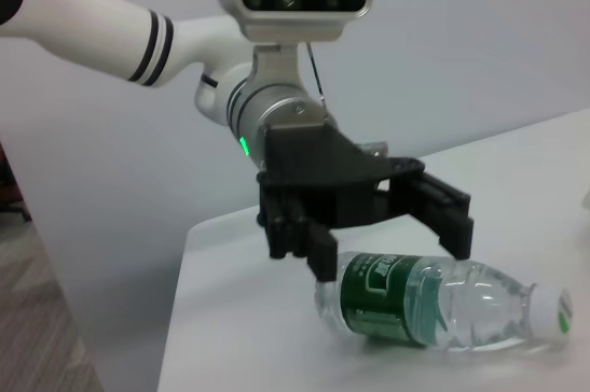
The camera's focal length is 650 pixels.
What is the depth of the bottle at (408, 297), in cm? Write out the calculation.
Real span ~ 17.9 cm
Edge pixels: (318, 284), (571, 321)
Span in pixels = sqrt((571 - 318)**2 + (321 - 284)**2) = 256 px
Depth = focal length * real span / span in pixels = 650 * 17.9 / 256 = 45.4 cm
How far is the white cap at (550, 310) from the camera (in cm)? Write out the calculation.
Real span ~ 3.2 cm
Edge pixels: (550, 287), (550, 341)
Span in pixels = 341 - 287 = 54 px
Depth = focal length * real span / span in pixels = 650 * 3.2 / 54 = 38.5 cm
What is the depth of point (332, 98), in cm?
85.8
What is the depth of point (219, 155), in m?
0.852
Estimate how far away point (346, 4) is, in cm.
36.4
